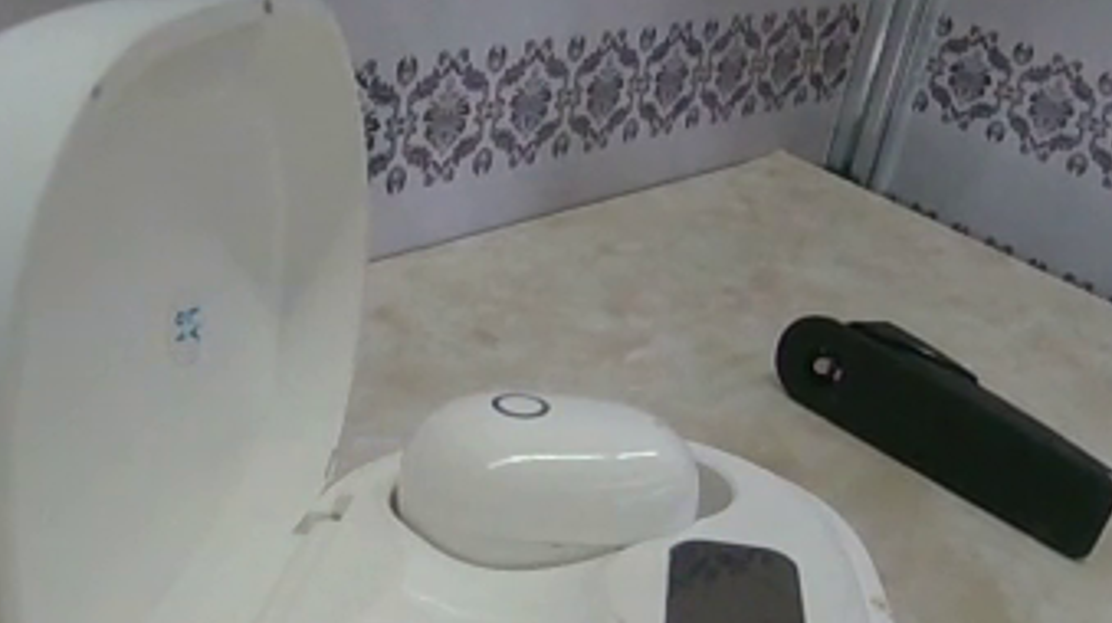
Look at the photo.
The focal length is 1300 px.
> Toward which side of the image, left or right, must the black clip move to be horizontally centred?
Left.
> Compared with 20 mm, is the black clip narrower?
Nope.
